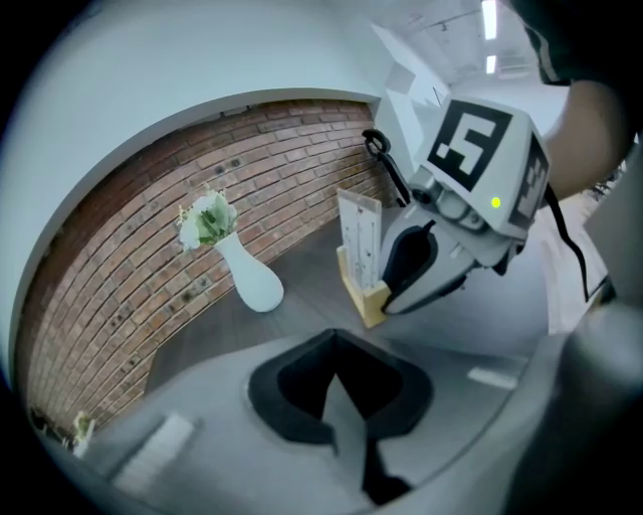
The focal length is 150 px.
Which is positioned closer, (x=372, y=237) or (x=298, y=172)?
(x=372, y=237)

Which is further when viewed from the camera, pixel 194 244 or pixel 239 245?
pixel 239 245

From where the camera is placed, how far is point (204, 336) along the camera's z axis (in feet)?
1.189

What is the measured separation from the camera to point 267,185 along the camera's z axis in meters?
0.608

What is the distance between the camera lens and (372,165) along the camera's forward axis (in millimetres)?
951

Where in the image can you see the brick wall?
(150, 263)

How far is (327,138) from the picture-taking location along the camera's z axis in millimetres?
725

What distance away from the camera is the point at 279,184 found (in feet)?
2.089

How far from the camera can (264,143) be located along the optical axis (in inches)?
22.05

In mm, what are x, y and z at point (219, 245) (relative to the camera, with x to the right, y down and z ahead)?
(-226, -19, 281)

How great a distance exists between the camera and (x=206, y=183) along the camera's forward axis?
467 millimetres

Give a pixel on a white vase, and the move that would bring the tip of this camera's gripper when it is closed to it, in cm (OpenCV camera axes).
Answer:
(246, 276), offset (-19.1, -0.5, 21.1)

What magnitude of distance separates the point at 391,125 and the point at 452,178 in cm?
123.8

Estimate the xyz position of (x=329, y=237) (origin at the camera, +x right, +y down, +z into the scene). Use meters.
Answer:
(0.011, -0.070, 0.619)

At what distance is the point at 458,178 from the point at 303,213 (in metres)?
0.703

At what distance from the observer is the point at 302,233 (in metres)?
0.740

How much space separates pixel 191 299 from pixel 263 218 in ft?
1.513

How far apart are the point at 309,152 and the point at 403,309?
0.821 metres

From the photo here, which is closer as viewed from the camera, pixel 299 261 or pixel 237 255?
pixel 237 255
